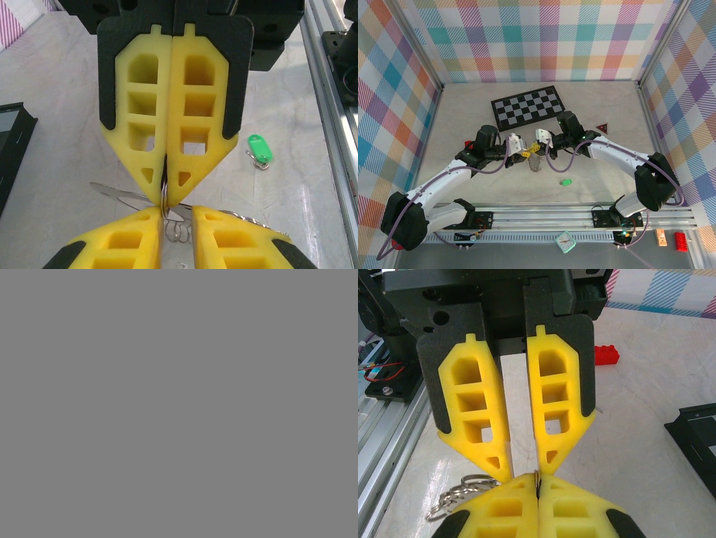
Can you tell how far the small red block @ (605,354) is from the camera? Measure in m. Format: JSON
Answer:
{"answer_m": 0.405}
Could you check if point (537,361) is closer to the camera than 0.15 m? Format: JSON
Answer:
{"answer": true}
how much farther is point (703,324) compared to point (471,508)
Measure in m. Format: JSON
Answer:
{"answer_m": 0.471}
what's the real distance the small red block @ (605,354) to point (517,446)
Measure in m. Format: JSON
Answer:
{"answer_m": 0.238}
